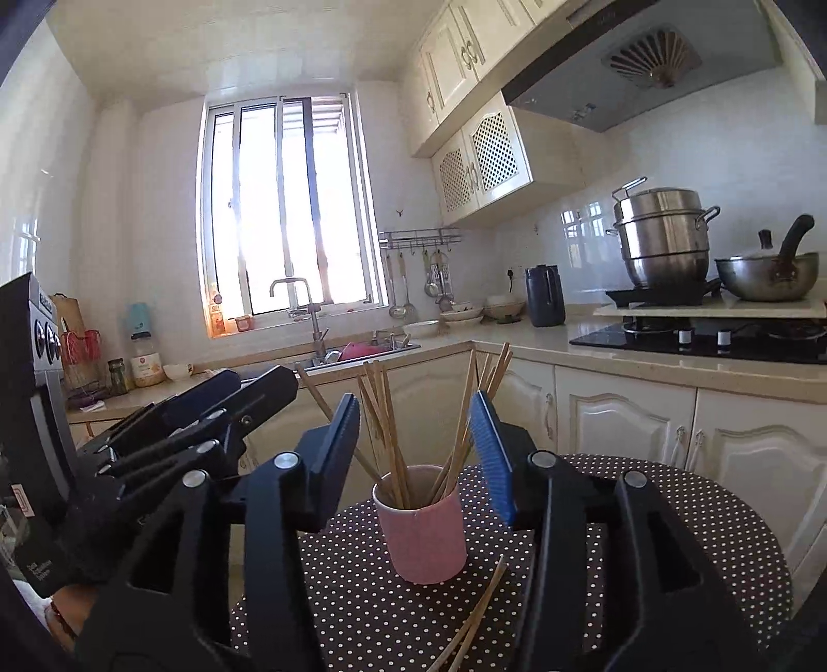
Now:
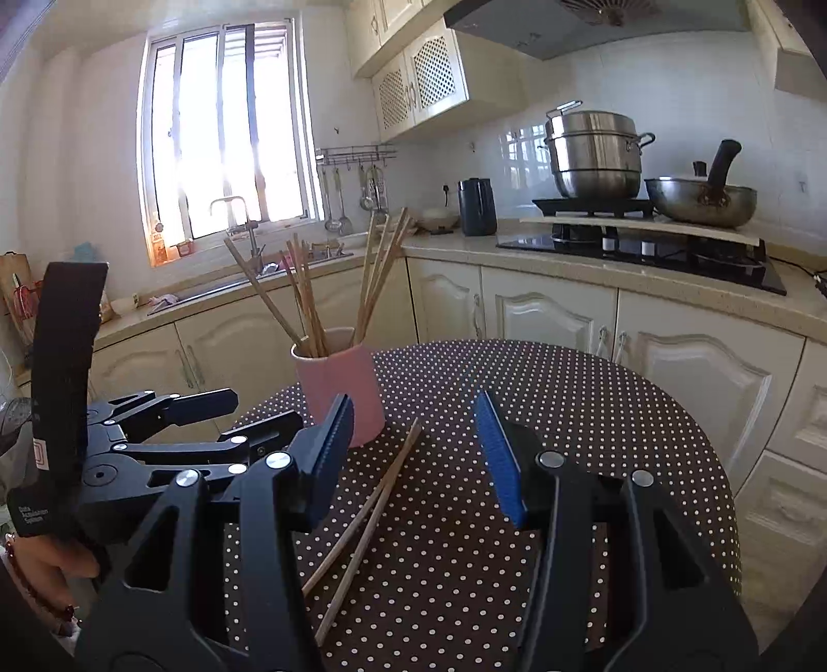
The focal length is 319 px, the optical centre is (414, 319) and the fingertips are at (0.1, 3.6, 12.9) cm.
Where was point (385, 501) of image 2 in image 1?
[469, 645]
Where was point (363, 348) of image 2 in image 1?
[453, 498]
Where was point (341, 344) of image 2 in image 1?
[426, 485]
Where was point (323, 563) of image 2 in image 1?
out of view
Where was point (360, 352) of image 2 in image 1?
[450, 502]
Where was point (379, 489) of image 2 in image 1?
[462, 632]
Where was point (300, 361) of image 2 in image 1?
[383, 509]
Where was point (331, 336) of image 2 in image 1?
[414, 473]
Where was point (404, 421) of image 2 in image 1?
[487, 556]
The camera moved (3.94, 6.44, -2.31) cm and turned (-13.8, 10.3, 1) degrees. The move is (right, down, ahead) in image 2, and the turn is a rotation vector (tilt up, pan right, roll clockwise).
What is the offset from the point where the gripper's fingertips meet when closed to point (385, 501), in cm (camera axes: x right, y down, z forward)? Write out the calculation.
Same point in image 1: (469, 645)
Lens distortion: too large to triangulate
Estimated depth ≈ 23.2 cm
Right of the camera ≈ -2.4 cm
Down from the camera ≈ 15.2 cm
From the fingertips = (right, down, depth) − fingertips = (-2.4, 15.2, 23.2) − (0.1, 3.6, 12.9) = (-2.5, 11.6, 10.3) cm
Between the fingers? no
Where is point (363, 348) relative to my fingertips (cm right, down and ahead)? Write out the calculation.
Same point in image 1: (453, 498)
Lens distortion: too large to triangulate
Estimated depth ≈ 29.8 cm
Right of the camera ≈ -4.9 cm
Down from the camera ≈ 2.8 cm
From the fingertips = (right, down, depth) − fingertips = (-4.9, 2.8, 29.8) − (0.1, 3.6, 12.9) = (-5.0, -0.8, 16.9) cm
Between the fingers? no
